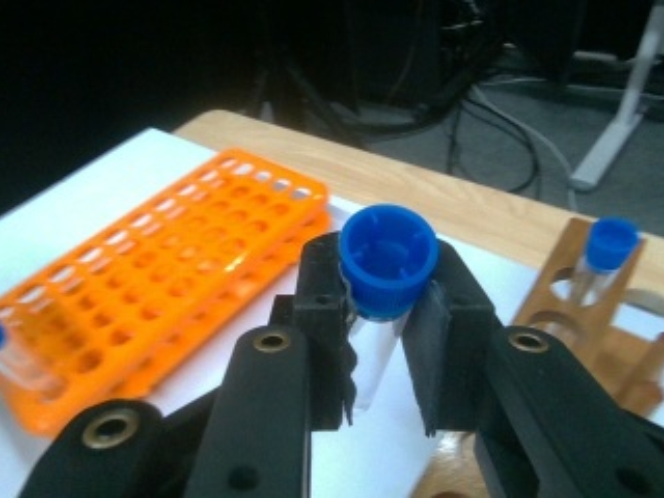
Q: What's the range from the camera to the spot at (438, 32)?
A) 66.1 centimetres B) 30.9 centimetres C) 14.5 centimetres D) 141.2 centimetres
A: D
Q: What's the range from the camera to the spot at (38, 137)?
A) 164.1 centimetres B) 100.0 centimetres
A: B
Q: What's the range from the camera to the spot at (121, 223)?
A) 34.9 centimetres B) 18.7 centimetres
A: A
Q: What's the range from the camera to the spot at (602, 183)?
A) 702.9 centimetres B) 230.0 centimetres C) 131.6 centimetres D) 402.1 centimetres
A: C
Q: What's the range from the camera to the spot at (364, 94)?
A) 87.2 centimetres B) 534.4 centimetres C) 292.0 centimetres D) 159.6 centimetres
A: D
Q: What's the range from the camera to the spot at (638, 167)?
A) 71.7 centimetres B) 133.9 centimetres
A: B
